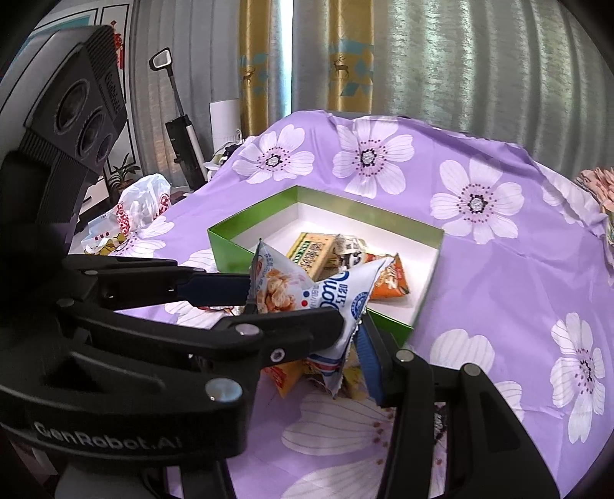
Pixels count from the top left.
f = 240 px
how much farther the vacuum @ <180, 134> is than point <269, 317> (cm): 103.5
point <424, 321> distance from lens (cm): 25.4
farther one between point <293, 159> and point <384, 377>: point <293, 159>
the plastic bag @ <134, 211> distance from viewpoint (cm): 66.2
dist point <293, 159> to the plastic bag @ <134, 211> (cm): 58.7
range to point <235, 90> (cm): 109.7
